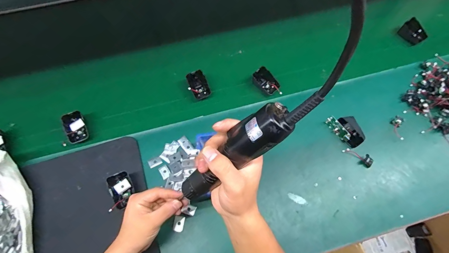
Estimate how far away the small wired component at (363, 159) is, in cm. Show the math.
Opposite edges: (343, 149), (370, 167)
True span ≈ 7.2 cm
Span in pixels = √((370 - 343)² + (167 - 149)²) = 32 px
Focal length ≈ 240 px
Distance from the camera = focal length · true span / span in pixels = 240 · 7.2 / 32 = 54.0 cm
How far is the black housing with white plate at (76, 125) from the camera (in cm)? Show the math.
Opposite edges: (70, 112), (80, 142)
True span ≈ 7.2 cm
Span in pixels = √((80 - 70)² + (142 - 112)²) = 32 px
Distance from the camera = focal length · true span / span in pixels = 240 · 7.2 / 32 = 54.0 cm
